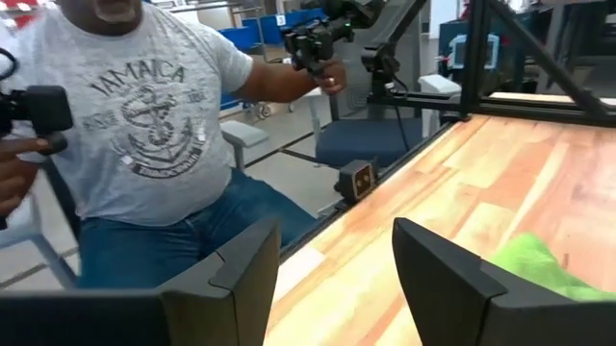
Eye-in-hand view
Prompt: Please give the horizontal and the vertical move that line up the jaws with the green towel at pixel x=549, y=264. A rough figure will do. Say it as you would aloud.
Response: Twenty centimetres to the right, twelve centimetres down

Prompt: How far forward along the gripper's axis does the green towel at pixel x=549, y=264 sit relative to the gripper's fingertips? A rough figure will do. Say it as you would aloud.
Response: Thirteen centimetres

